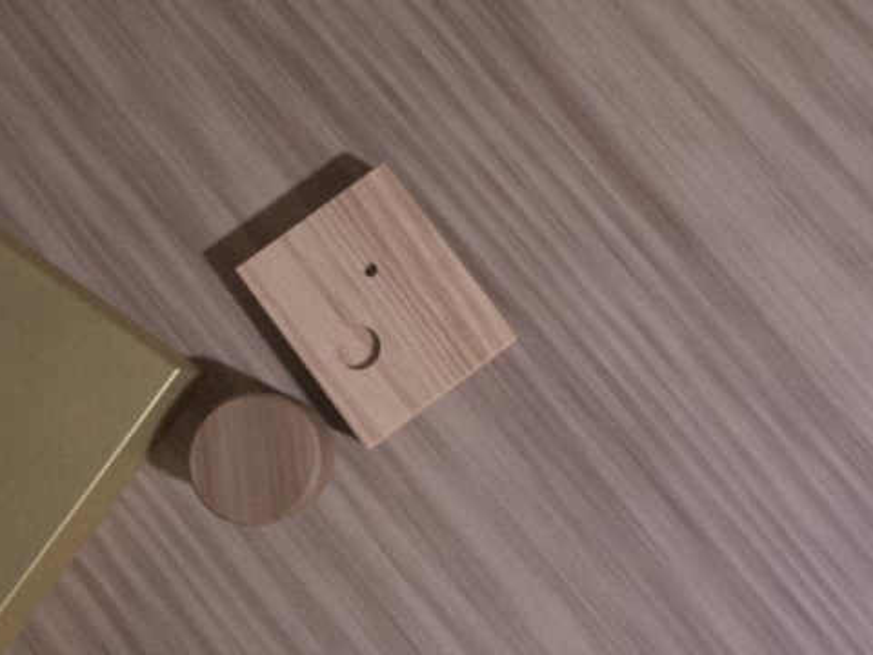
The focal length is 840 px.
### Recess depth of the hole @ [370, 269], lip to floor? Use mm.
6 millimetres

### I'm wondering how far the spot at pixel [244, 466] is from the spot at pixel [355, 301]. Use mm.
62 millimetres

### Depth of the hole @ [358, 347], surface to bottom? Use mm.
3 millimetres

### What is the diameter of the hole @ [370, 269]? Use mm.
5 millimetres

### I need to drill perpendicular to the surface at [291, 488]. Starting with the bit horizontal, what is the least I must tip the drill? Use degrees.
89 deg

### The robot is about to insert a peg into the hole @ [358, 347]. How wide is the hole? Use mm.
15 millimetres

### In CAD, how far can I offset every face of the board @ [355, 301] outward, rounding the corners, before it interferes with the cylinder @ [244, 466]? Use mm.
7 millimetres

